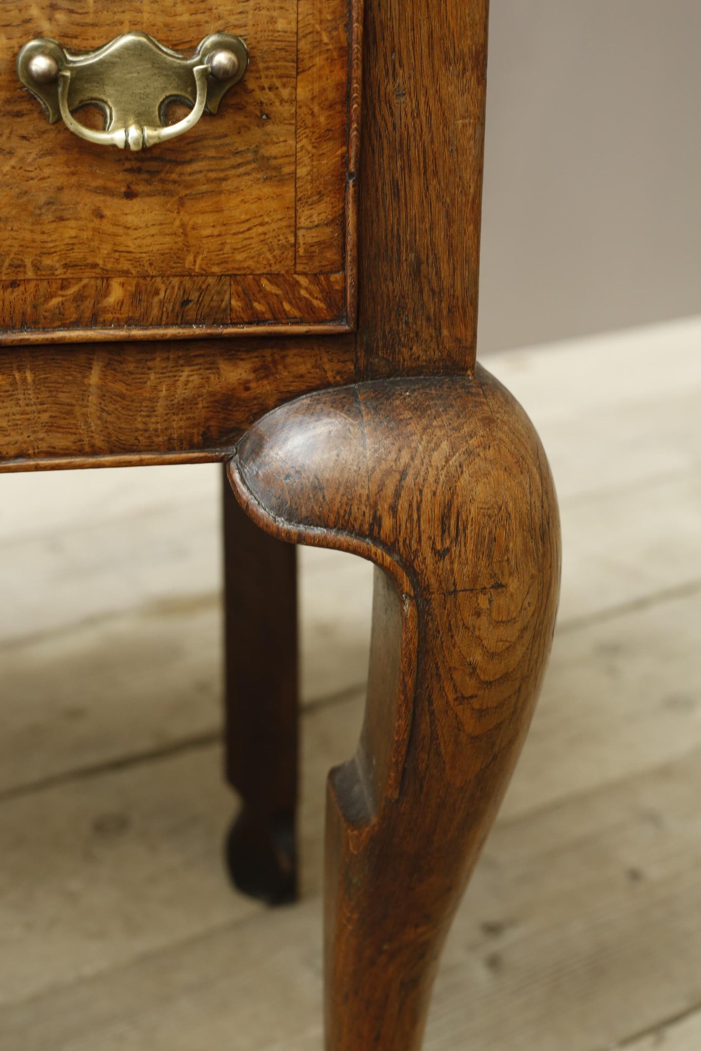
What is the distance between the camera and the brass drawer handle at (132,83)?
Roughly 70.3 cm.
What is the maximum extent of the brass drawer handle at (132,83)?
Best guess, 8.5 cm.
